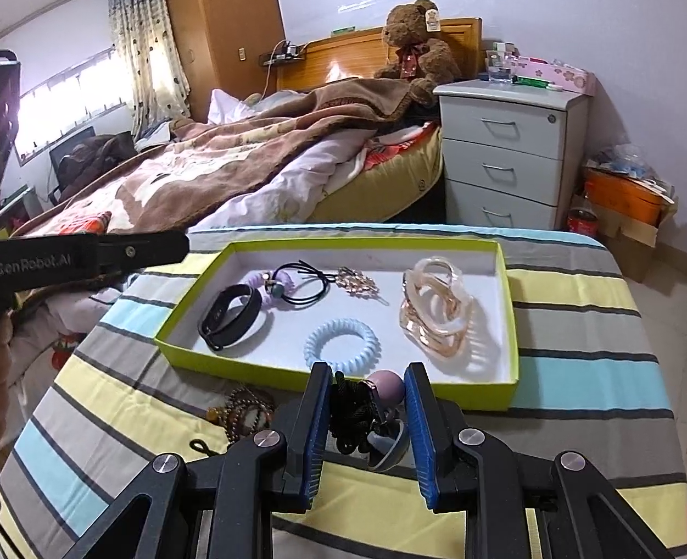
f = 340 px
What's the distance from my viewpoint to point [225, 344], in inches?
Maybe 10 in.
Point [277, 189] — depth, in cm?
69 cm from the camera.
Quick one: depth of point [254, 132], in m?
Roughly 1.17 m.
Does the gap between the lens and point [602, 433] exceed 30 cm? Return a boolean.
false
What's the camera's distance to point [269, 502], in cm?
About 6 cm.
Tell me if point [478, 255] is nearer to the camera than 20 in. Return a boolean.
true
